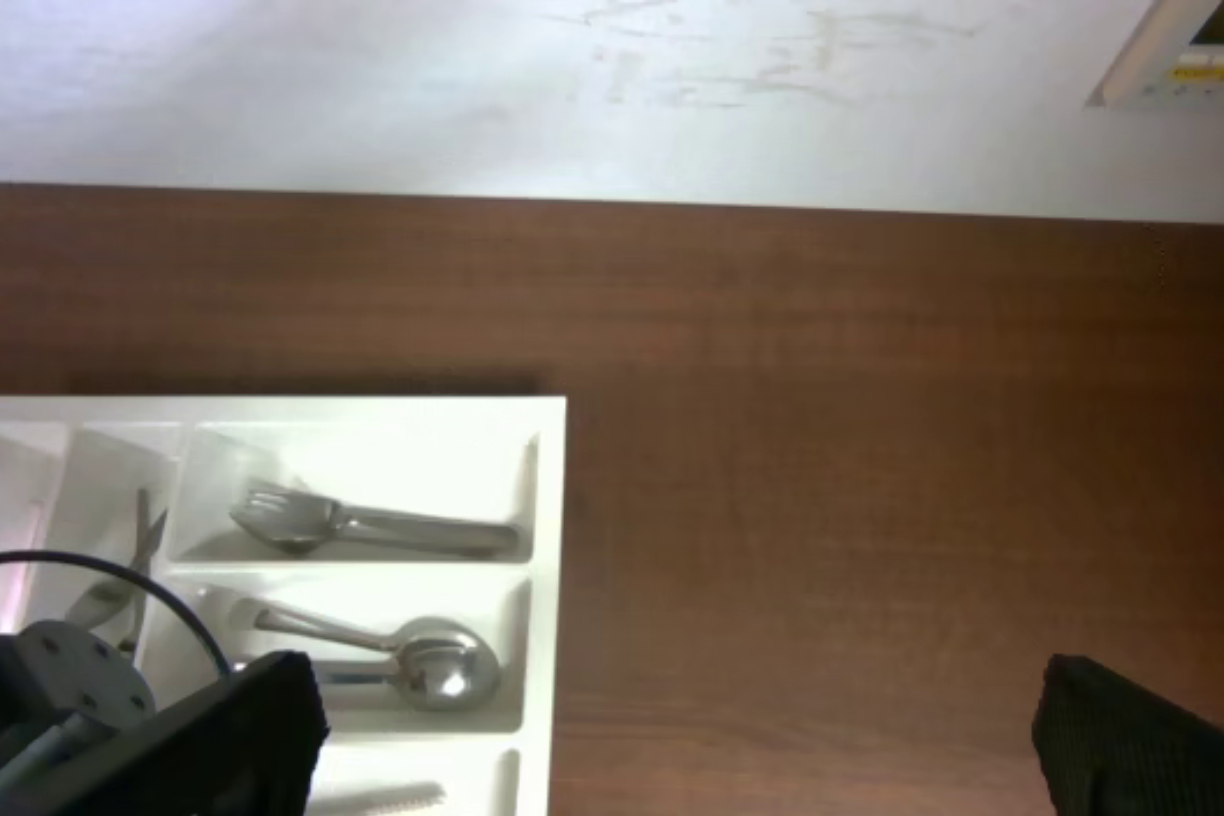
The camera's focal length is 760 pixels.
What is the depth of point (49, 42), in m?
0.51
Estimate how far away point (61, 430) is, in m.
0.52
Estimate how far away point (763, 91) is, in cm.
52.7
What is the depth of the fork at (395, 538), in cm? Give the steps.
Real size ≈ 19.2 cm
Edges: (230, 510), (495, 556)
Size in pixels = √((495 - 230)² + (556 - 510)²) = 269 px
Distance = focal length × real size / size in pixels = 760 × 19.2 / 269 = 54.2 cm
